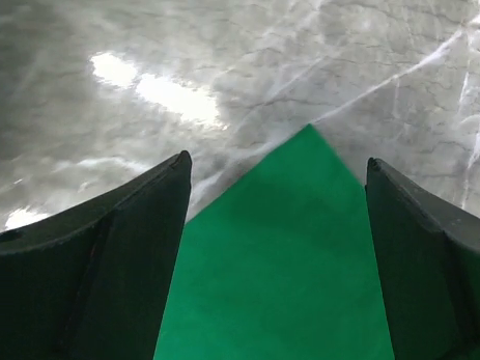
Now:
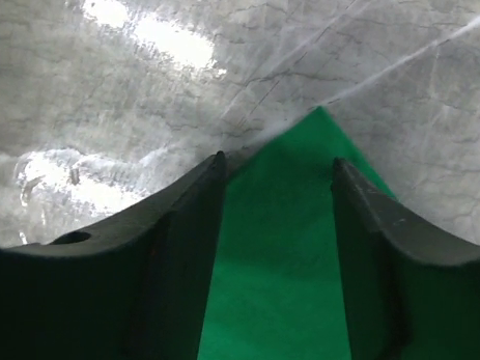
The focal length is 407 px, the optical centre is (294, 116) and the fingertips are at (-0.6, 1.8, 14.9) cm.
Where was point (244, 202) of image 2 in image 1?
[251, 199]
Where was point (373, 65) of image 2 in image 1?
[349, 93]
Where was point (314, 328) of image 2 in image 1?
[307, 308]
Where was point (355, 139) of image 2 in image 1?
[337, 150]
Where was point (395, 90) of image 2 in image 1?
[367, 112]
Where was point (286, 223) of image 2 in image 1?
[284, 217]
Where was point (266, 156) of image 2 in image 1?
[269, 162]
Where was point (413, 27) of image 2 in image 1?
[378, 65]
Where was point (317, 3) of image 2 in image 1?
[306, 47]
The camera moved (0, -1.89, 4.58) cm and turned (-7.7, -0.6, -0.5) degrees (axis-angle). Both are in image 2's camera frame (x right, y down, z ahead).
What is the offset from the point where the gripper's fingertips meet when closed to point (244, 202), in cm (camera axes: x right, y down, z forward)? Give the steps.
Match in image 1: (251, 199)
Lens distortion: small
With the camera's turn undone = (251, 199) rotated by (7.7, 0.6, 0.5) degrees = (256, 143)
Shift in y = 143 − 202 = -59 px
Pixels from centre = 143 − 116 = 27 px
Depth = (focal length × move down − pixels from centre × move ahead) ÷ shift = (407 × (-1.89) − 27 × 4.58) ÷ (-59) = (-769.23 − 123.66) ÷ (-59) = -892.89 ÷ (-59) = 15.1 cm
Right of the camera = (x − centre x) × depth ÷ focal length = (244 − 294) × 15.1 ÷ 407 = -1.9 cm
Down from the camera = (y − centre y) × depth ÷ focal length = (202 − 116) × 15.1 ÷ 407 = 3.2 cm
From the fingertips = (right, down, depth) − fingertips = (-1.9, 3.2, 15.1) − (-0.6, 1.8, 14.9) = (-1.3, 1.4, 0.2) cm
Would the fingertips close on that exact spot? maybe
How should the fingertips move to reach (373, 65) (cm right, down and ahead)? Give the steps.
Match in image 1: (349, 93)
Lens distortion: small
With the camera's turn undone = (349, 93) rotated by (7.7, 0.6, 0.5) degrees = (355, 38)
Shift in y = 38 − 65 = -27 px
Pixels from centre = 38 − 116 = -78 px
Depth = (focal length × move down − pixels from centre × move ahead) ÷ shift = (407 × (-1.89) − (-78) × 4.58) ÷ (-27) = (-769.23 − (-357.24)) ÷ (-27) = -411.99 ÷ (-27) = 15.3 cm
Right of the camera = (x − centre x) × depth ÷ focal length = (373 − 294) × 15.3 ÷ 407 = 3.0 cm
Down from the camera = (y − centre y) × depth ÷ focal length = (65 − 116) × 15.3 ÷ 407 = -1.9 cm
From the fingertips = (right, down, depth) − fingertips = (3.0, -1.9, 15.3) − (-0.6, 1.8, 14.9) = (3.6, -3.7, 0.4) cm
Would the fingertips close on that exact spot? no
